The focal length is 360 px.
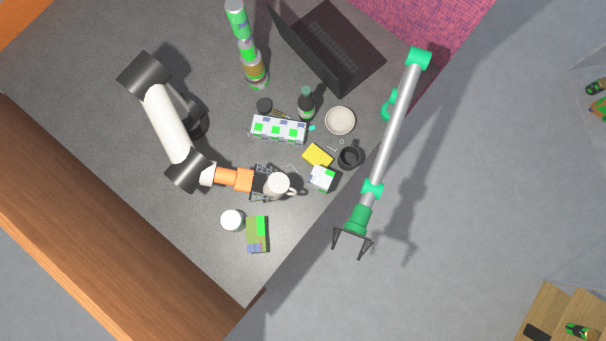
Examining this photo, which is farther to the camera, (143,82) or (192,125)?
(192,125)

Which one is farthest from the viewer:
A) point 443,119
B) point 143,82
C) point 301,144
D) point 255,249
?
point 443,119

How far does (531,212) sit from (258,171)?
176.2 centimetres

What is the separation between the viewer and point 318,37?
141.2cm

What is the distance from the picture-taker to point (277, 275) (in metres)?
2.05

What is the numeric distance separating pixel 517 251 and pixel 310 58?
166.2 cm

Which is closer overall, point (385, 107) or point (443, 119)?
point (385, 107)

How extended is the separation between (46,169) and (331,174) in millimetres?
917

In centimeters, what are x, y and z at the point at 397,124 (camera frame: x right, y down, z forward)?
(29.5, -14.5, 113.2)

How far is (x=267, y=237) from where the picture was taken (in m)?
1.27

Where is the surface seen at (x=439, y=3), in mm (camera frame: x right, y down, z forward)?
(431, -524, 1138)

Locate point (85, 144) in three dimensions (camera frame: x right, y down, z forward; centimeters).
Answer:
(-81.7, -9.8, 136.0)

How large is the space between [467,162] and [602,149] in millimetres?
792

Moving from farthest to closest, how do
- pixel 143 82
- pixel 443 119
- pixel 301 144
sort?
pixel 443 119 > pixel 301 144 > pixel 143 82

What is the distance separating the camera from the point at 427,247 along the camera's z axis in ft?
6.77

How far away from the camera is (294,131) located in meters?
1.28

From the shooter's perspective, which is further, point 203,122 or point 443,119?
point 443,119

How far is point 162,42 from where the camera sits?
1433 mm

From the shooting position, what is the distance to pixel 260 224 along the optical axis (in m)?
1.22

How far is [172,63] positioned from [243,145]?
1.432 ft

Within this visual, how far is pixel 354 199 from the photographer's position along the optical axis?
2122mm

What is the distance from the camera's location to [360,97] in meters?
1.37

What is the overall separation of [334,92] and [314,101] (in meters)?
0.15
